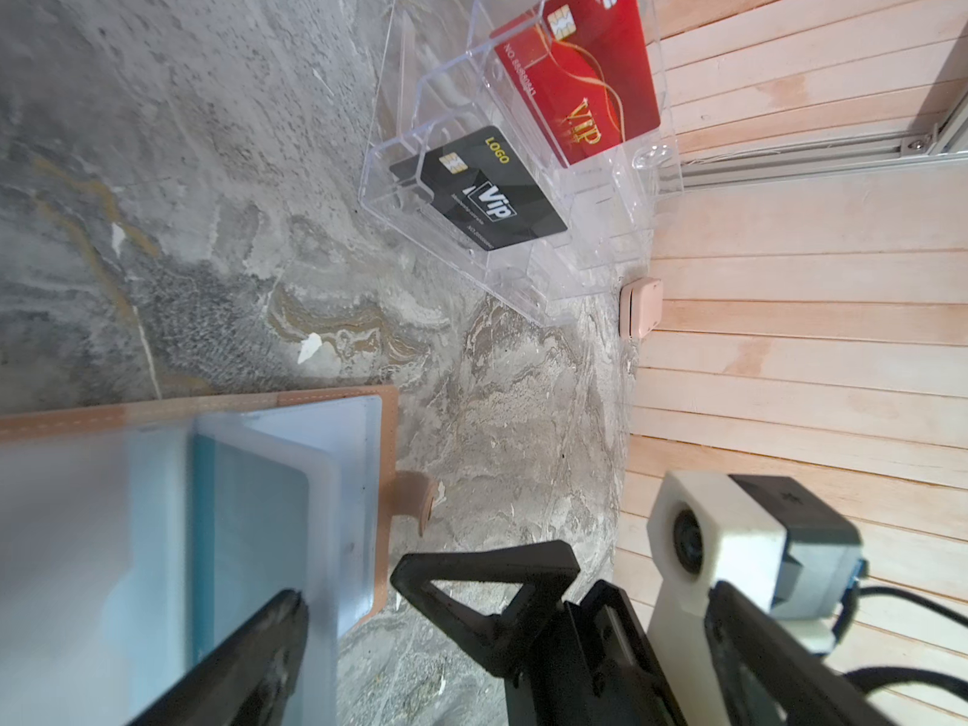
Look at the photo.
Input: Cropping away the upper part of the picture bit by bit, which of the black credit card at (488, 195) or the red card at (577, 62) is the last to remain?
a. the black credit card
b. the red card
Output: a. the black credit card
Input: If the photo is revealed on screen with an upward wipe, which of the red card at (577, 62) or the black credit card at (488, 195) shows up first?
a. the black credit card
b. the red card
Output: a. the black credit card
